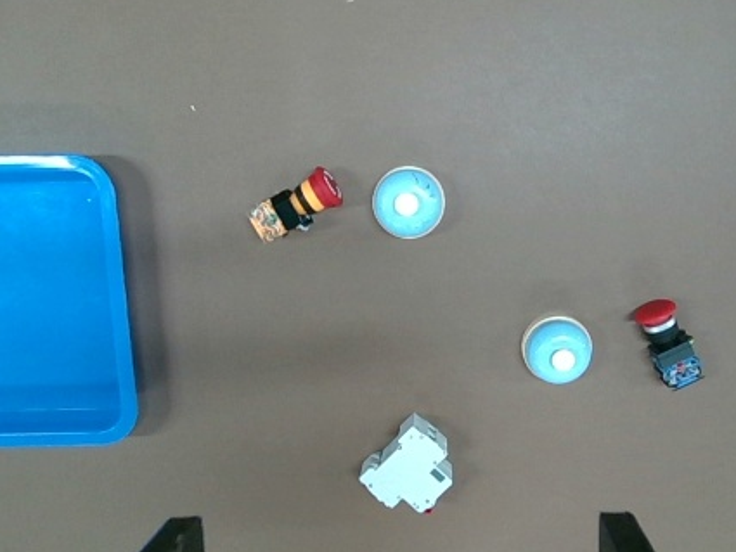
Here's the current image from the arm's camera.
[request] Which direction must the blue tray at x=9, y=322 be moved, horizontally, to be centred in the photograph?
[reply] Right.
[request] To place the white circuit breaker at the blue tray at x=9, y=322, would a person move it down or up in the picture?
[reply] Up.
[request] Horizontal direction for moving the white circuit breaker to the blue tray at x=9, y=322? (left/right)
[reply] Left.
[request] Compared with 6 centimetres, is the white circuit breaker wider? Return a boolean.
[reply] True
